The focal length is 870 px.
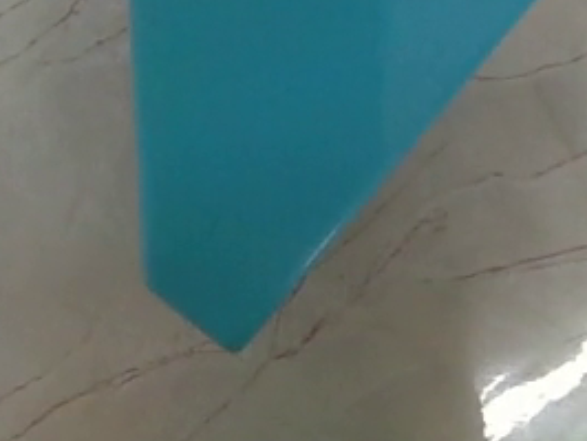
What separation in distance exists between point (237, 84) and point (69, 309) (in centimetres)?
4.4

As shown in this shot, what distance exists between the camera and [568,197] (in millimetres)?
105

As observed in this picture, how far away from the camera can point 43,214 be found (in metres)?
0.10

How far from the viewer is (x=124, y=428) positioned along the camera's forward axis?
0.10 m

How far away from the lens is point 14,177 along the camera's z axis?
0.10 meters

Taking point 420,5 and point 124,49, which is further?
point 124,49

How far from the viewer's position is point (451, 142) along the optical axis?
0.10 meters

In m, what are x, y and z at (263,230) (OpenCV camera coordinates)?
(-0.002, 0.001, 0.070)

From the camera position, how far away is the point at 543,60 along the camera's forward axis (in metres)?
0.10

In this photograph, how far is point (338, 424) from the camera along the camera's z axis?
0.10m

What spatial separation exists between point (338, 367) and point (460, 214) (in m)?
0.02

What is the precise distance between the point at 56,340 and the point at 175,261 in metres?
0.04

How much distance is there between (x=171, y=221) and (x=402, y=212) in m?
0.04

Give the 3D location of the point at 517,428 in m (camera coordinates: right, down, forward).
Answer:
(0.028, 0.026, 0.108)

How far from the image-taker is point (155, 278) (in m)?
0.07

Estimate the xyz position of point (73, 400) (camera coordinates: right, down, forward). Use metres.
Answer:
(-0.026, 0.021, 0.101)

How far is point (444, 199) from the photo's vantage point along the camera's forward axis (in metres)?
0.10

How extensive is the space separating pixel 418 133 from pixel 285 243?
0.046 feet

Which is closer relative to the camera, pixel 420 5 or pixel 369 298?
pixel 420 5

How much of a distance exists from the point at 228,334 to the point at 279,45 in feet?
0.08
